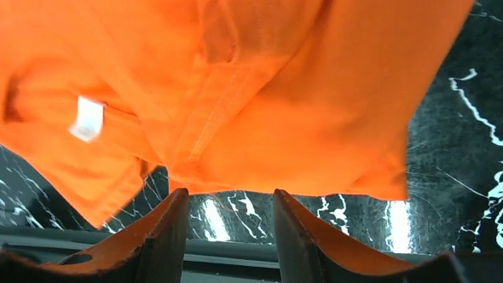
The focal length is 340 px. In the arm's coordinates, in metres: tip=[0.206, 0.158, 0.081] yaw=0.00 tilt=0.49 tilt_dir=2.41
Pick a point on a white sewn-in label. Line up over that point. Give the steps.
White sewn-in label: pixel (87, 125)
Going straight down, the gripper lands at: (260, 148)
Offset right in the picture ≈ -0.129 m
Offset up in the picture ≈ -0.009 m (as if seen from straight overhead; perspective puts the point's pixel above the landing spot)
Picture right, in the arm's axes = (cos(yaw), sin(yaw)) = (cos(0.00), sin(0.00)) = (1.000, 0.000)
Picture up, in the arm's axes = (-sin(yaw), cos(yaw)) = (0.000, 1.000)
Move = offset right * picture right + offset up * picture up = -0.129 * (1.000, 0.000) + (-0.009) * (0.000, 1.000) = (-0.129, -0.009) m
New position = tip + move = (0.206, 0.158) + (-0.129, -0.009) = (0.077, 0.149) m
Distance to move = sqrt((-0.129)^2 + (-0.009)^2) = 0.129 m
Lined up before moving (within 0.02 m)? 0.129 >= 0.02, so no
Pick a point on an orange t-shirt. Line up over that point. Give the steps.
Orange t-shirt: pixel (261, 69)
Going straight down, the gripper lands at: (260, 148)
Offset right in the picture ≈ 0.001 m
Offset up in the picture ≈ 0.048 m
Picture right, in the arm's axes = (cos(yaw), sin(yaw)) = (cos(0.00), sin(0.00)) = (1.000, 0.000)
Picture up, in the arm's axes = (-sin(yaw), cos(yaw)) = (0.000, 1.000)
Move = offset right * picture right + offset up * picture up = 0.001 * (1.000, 0.000) + 0.048 * (0.000, 1.000) = (0.001, 0.048) m
New position = tip + move = (0.206, 0.158) + (0.001, 0.048) = (0.207, 0.206) m
Distance to move = sqrt(0.001^2 + 0.048^2) = 0.048 m
Lined up before moving (within 0.02 m)? 0.048 >= 0.02, so no
